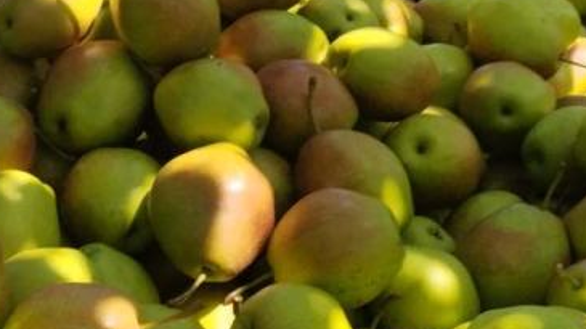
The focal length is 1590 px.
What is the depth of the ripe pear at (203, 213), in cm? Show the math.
Edges: (214, 144), (215, 283)
True size ~ 7.6 cm
Size in pixels = sqrt((215 - 214)**2 + (283 - 144)**2) = 139 px
Distance = focal length * true size / size in pixels = 1590 * 7.6 / 139 = 86.9 cm
